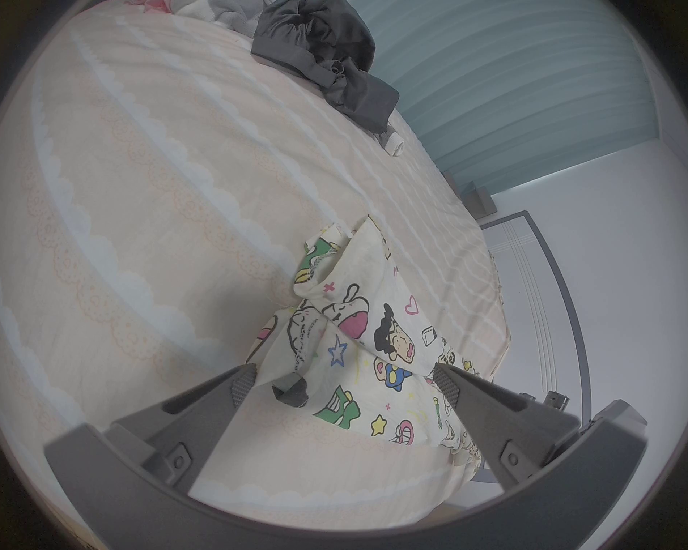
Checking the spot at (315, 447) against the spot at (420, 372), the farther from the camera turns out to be the spot at (420, 372).
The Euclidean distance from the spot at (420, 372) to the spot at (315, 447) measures 12 centimetres.
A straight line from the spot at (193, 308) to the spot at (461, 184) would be 183 centimetres long.
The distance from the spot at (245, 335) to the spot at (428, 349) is 20 centimetres.
